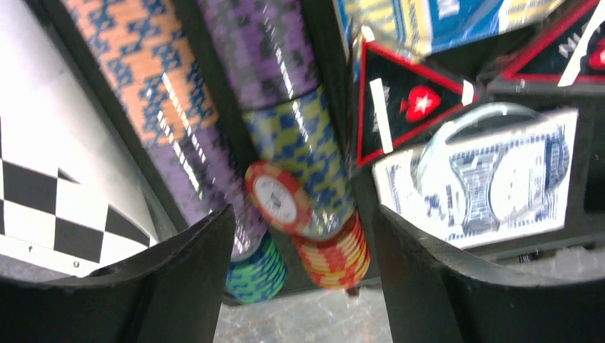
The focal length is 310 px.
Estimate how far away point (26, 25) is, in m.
0.137
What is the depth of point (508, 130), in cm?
13.2
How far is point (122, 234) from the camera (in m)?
0.244
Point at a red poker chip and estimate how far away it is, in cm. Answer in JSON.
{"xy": [276, 192], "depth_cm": 14.4}
